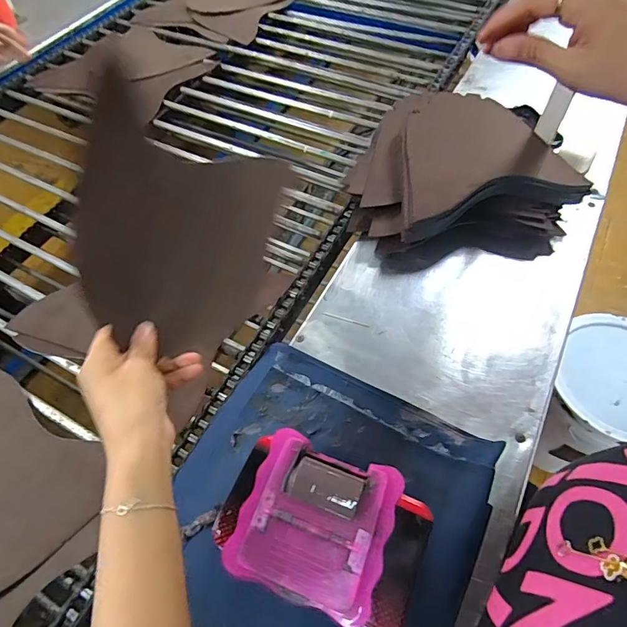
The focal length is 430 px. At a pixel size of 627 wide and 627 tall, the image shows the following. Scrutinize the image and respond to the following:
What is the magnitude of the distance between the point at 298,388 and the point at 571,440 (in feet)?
2.58

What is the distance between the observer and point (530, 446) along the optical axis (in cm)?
46.0

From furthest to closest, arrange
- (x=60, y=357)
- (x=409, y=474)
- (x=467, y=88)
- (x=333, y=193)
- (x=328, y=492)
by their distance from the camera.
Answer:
(x=467, y=88) → (x=333, y=193) → (x=60, y=357) → (x=409, y=474) → (x=328, y=492)

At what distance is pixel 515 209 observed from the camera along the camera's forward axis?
58.2 cm

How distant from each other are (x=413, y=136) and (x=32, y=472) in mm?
633

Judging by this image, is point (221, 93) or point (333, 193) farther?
point (221, 93)

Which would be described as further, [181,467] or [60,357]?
[60,357]

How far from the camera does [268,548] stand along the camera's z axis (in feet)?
1.00

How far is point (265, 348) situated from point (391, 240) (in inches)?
8.83

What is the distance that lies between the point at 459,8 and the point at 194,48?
24.16 inches

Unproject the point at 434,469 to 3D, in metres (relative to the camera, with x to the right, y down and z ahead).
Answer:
(0.122, 0.157, 0.437)

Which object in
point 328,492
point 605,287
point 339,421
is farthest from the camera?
point 605,287

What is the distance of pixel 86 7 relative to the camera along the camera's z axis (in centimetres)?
122.9

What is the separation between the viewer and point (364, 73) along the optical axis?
2.881ft

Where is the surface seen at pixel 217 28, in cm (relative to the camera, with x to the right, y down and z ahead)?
(-22.1, -65.7, 99.9)

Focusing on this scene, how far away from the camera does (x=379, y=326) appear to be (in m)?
0.55

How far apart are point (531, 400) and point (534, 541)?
244 millimetres

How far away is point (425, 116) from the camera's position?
0.64 m

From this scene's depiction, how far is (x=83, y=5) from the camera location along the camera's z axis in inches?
48.31

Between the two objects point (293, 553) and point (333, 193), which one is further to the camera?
point (333, 193)

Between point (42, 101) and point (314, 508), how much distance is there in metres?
0.97

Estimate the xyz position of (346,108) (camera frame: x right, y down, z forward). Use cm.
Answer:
(6.4, -39.1, 82.8)

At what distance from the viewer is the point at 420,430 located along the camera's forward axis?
0.47 metres
